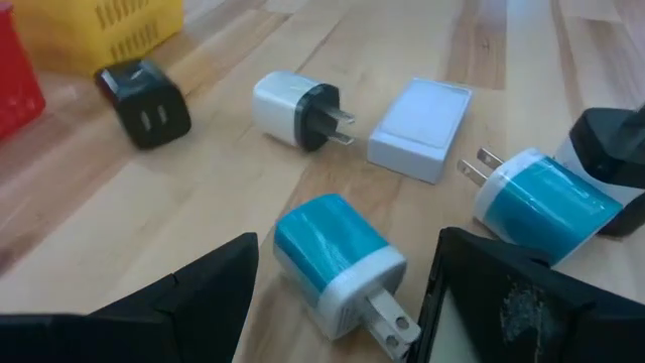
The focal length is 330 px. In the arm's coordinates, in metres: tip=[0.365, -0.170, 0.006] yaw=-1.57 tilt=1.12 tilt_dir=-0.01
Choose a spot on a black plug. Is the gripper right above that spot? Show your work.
Black plug: at (146, 101)
Spot straight below the gripper: (354, 241)
Gap right in the image ~ -0.099 m
Gap up in the image ~ 0.080 m
Image right, in the arm's axes = (cos(yaw), sin(yaw)) = (cos(-1.57), sin(-1.57)) = (0.001, -1.000)
Image up, in the arm's axes = (-sin(yaw), cos(yaw)) = (1.000, 0.001)
Move = gap right * image right + gap up * image up = -0.099 * (0.001, -1.000) + 0.080 * (1.000, 0.001) = (0.080, 0.099) m
Goal = tip + move = (0.365, -0.170) + (0.080, 0.099) = (0.445, -0.071) m
Distance to move = sqrt(0.080**2 + 0.099**2) = 0.127 m
Lined up (within 0.02 m)? 0.127 >= 0.02, so no
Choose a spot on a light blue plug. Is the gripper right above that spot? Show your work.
Light blue plug: at (338, 259)
Spot straight below the gripper: (354, 241)
Gap right in the image ~ -0.006 m
Gap up in the image ~ -0.010 m
Image right, in the arm's axes = (cos(yaw), sin(yaw)) = (cos(-1.57), sin(-1.57)) = (0.001, -1.000)
Image up, in the arm's axes = (-sin(yaw), cos(yaw)) = (1.000, 0.001)
Move = gap right * image right + gap up * image up = -0.006 * (0.001, -1.000) + (-0.010) * (1.000, 0.001) = (-0.010, 0.006) m
Goal = tip + move = (0.365, -0.170) + (-0.010, 0.006) = (0.355, -0.164) m
Distance to move = sqrt((-0.010)**2 + 0.006**2) = 0.012 m
Lined up (within 0.02 m)? 0.012 < 0.02, so yes
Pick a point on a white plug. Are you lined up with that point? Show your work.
White plug: at (292, 109)
Spot straight below the gripper: (354, 241)
Gap right in the image ~ -0.026 m
Gap up in the image ~ 0.072 m
Image right, in the arm's axes = (cos(yaw), sin(yaw)) = (cos(-1.57), sin(-1.57)) = (0.001, -1.000)
Image up, in the arm's axes = (-sin(yaw), cos(yaw)) = (1.000, 0.001)
Move = gap right * image right + gap up * image up = -0.026 * (0.001, -1.000) + 0.072 * (1.000, 0.001) = (0.072, 0.026) m
Goal = tip + move = (0.365, -0.170) + (0.072, 0.026) = (0.437, -0.144) m
Distance to move = sqrt(0.072**2 + 0.026**2) = 0.077 m
Lined up (within 0.02 m)? 0.077 >= 0.02, so no
